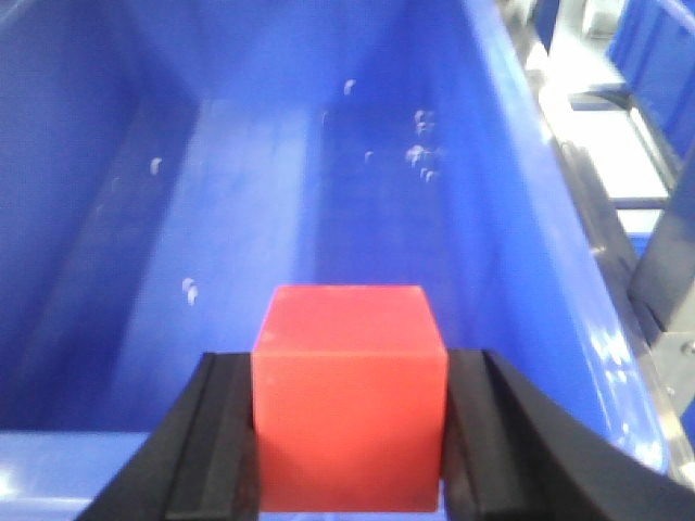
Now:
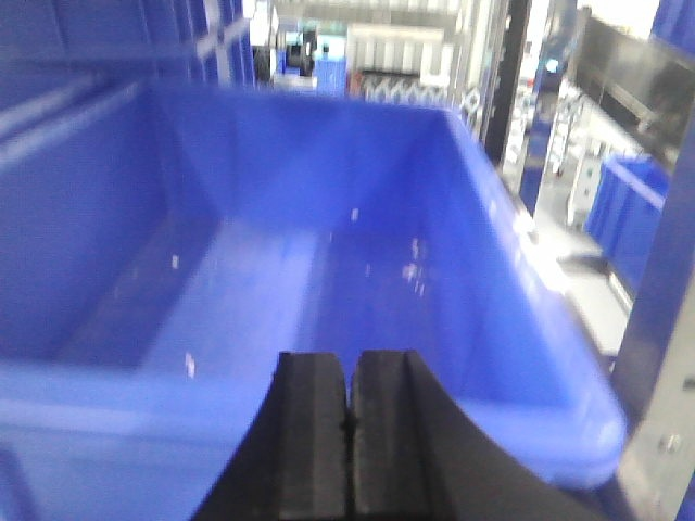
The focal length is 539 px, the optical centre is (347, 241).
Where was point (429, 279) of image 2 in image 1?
[436, 163]
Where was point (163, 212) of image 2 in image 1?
[131, 102]
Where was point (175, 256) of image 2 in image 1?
[155, 159]
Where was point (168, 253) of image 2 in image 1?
[146, 154]
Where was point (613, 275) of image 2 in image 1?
[634, 109]
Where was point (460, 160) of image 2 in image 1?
[474, 36]
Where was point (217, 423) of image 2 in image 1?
hidden
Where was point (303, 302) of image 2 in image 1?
[301, 205]
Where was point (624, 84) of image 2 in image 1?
out of view
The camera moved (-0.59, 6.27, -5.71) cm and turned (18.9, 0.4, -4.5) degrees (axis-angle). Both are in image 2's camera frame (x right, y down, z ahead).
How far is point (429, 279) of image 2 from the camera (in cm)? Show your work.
Match in image 1: (436, 163)
Lens distortion: small
Without the rotation = (436, 163) rotated by (-18.9, -0.4, 4.5) degrees = (432, 350)
Disparity in y = 350 - 279 = 71 px
Pixels from centre = 350 - 241 = 109 px
Depth = (focal length × move down - pixels from centre × move ahead) / disparity = (539 × 6.27 - 109 × (-5.71)) / 71 = (3379.53 - (-622.39)) / 71 = 4001.92 / 71 = 56.4 cm
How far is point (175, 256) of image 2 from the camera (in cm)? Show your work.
Match in image 1: (155, 159)
Lens distortion: small
Without the rotation = (155, 159) rotated by (-18.9, -0.4, 4.5) degrees = (151, 323)
Disparity in y = 323 - 256 = 67 px
Pixels from centre = 323 - 241 = 82 px
Depth = (focal length × move down - pixels from centre × move ahead) / disparity = (539 × 6.27 - 82 × (-5.71)) / 67 = (3379.53 - (-468.22)) / 67 = 3847.75 / 67 = 57.4 cm
